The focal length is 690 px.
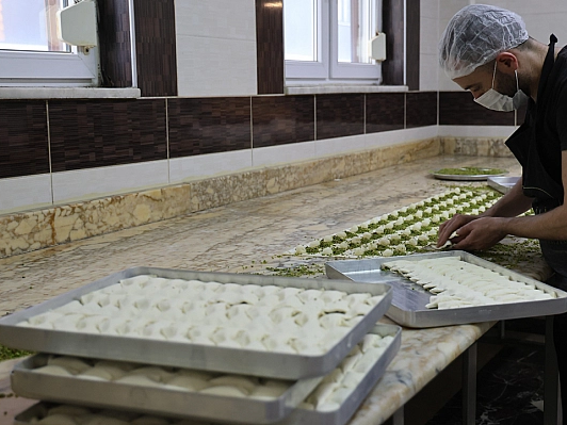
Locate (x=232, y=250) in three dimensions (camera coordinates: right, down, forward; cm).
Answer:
(-14, 11, 195)

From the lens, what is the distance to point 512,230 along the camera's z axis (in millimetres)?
1678

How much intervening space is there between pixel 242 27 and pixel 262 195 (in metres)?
0.68

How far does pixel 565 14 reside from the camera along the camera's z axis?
13.4 ft

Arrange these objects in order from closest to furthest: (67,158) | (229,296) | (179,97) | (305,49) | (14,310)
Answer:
(229,296), (14,310), (67,158), (179,97), (305,49)

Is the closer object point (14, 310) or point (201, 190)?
point (14, 310)

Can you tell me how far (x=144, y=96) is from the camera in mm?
2329

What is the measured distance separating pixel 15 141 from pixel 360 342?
131 centimetres

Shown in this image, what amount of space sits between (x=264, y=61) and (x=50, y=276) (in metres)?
1.51

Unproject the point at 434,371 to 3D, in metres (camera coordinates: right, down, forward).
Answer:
(0.24, 0.25, 1.10)

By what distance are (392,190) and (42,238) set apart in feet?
5.26

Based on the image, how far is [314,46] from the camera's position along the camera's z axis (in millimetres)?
3553

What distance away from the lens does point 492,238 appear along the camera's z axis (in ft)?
5.80

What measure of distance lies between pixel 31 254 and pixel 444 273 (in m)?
1.12

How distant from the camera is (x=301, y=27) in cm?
343

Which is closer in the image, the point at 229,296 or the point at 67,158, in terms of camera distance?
the point at 229,296

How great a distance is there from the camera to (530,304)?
4.21 ft

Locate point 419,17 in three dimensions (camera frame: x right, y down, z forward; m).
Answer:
(0.83, -1.19, 4.19)

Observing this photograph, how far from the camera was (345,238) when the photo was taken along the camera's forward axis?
2.07 metres

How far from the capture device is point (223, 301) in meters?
1.03

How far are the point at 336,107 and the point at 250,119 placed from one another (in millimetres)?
741

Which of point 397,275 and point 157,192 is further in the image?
point 157,192

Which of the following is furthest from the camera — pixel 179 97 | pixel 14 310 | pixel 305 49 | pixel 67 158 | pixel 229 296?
pixel 305 49
